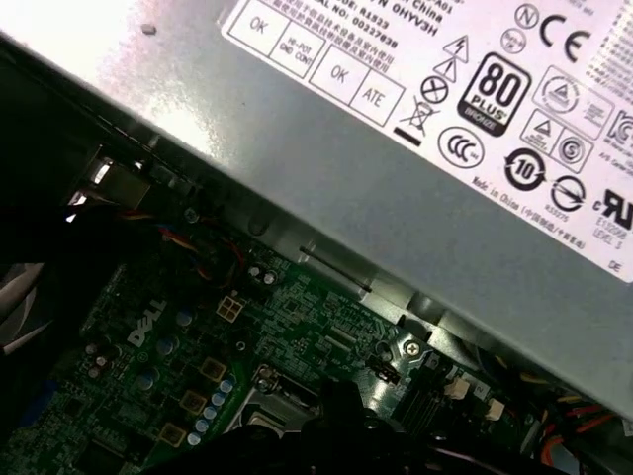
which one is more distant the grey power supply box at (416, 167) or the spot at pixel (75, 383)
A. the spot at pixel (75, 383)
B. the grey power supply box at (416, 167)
A. the spot at pixel (75, 383)
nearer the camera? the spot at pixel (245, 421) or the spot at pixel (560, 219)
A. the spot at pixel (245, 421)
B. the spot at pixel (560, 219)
B. the spot at pixel (560, 219)
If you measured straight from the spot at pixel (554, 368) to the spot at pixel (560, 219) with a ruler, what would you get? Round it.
1 inch.
